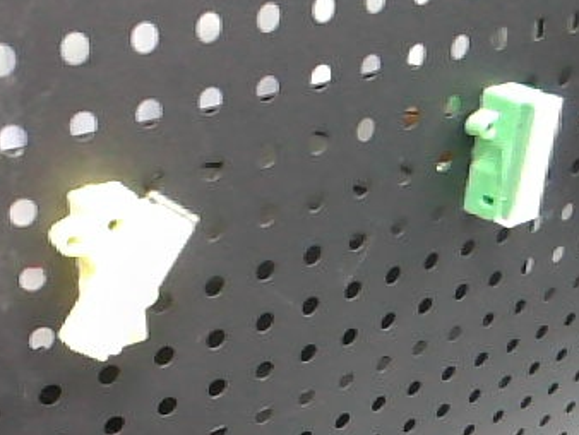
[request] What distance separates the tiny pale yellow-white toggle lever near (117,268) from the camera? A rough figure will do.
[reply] The tiny pale yellow-white toggle lever near (117,268) sits about 19 cm away.
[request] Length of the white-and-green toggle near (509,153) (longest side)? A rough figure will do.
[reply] around 4 cm
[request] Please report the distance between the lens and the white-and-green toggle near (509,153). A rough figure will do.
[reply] The depth is 24 cm.
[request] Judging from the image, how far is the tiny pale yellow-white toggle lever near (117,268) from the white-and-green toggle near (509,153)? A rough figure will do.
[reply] Straight line: 12 cm.
